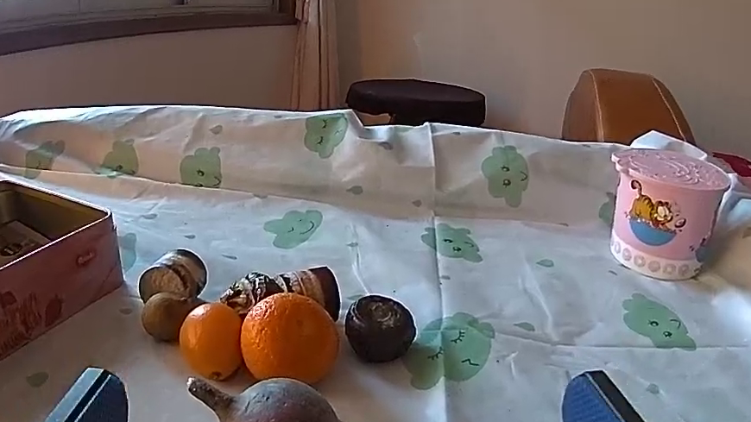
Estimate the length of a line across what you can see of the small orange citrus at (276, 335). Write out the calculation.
Actual span: about 4.6 cm
Opposite edges: (241, 333), (339, 341)
Apparent span = sqrt((339 - 241)^2 + (341 - 333)^2) = 98 px
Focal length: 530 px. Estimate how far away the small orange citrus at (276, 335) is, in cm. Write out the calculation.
Distance = focal length * actual span / apparent span = 530 * 4.6 / 98 = 24.9 cm
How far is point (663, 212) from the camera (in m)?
0.34
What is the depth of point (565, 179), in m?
0.46
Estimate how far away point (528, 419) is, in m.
0.23
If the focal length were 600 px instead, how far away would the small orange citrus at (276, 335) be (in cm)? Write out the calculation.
Distance = focal length * actual span / apparent span = 600 * 4.6 / 98 = 28.2 cm
